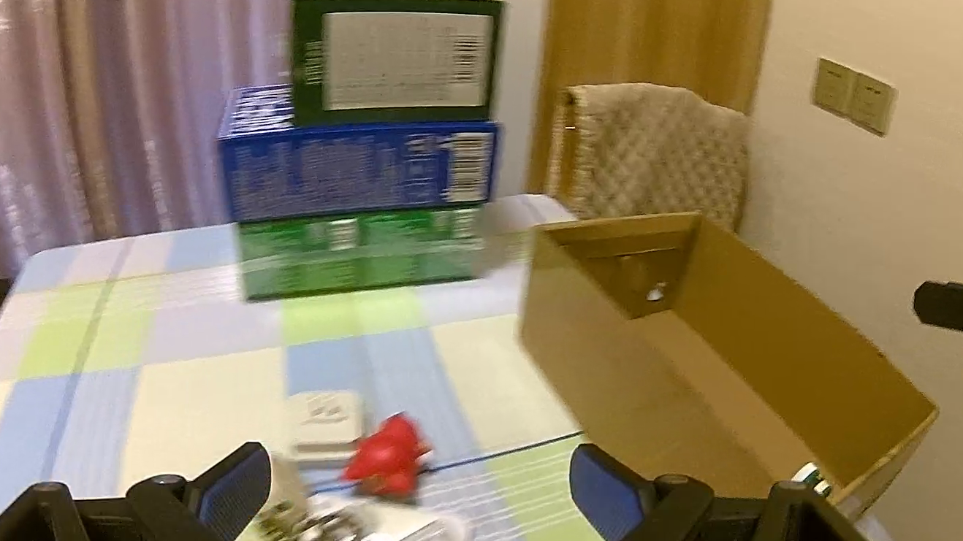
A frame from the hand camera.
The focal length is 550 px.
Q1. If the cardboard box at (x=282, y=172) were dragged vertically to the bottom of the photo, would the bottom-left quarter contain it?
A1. yes

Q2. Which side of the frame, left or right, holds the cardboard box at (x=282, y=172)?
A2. left

